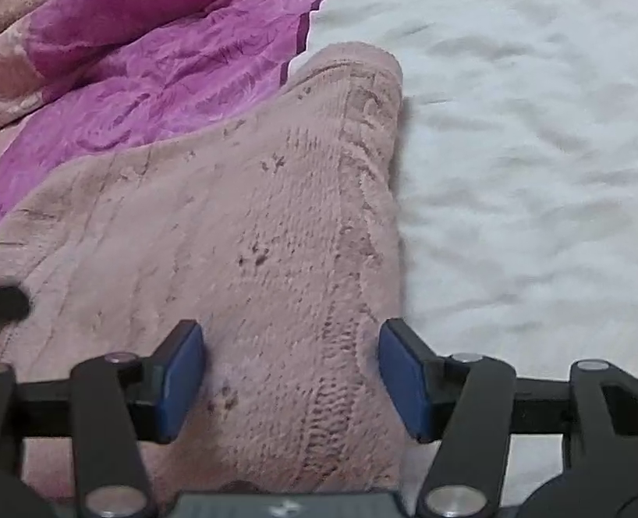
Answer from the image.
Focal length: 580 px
Need depth of the spot at (247, 1) from the camera. Use a full sentence. The z-distance from the camera to the spot at (247, 1) is 55.5 centimeters.
Need depth of the spot at (28, 32) from the camera. Use a full sentence. The z-distance from the camera to the spot at (28, 32) is 61.5 centimeters.
Need depth of the spot at (0, 298) from the camera. Use a full sentence. The z-distance from the camera to the spot at (0, 298) is 20.4 centimeters.
Need depth of the spot at (574, 297) from the camera. Use a full sentence. The z-distance from the camera to the spot at (574, 297) is 17.6 centimeters.
Need depth of the spot at (494, 255) from the camera. Use a full sentence. The z-distance from the camera to the spot at (494, 255) is 20.6 centimeters.
Need depth of the spot at (607, 86) from the camera. Use a full sentence. The z-distance from the camera to the spot at (607, 86) is 23.9 centimeters.
What's the distance to the spot at (383, 133) from the camera position? Use a full sentence. In this image, the depth of the spot at (383, 133) is roughly 23.2 centimeters.
Work out how far the spot at (494, 255) is from the spot at (383, 133). Use a full sentence. The distance from the spot at (494, 255) to the spot at (383, 133) is 6.8 centimeters.
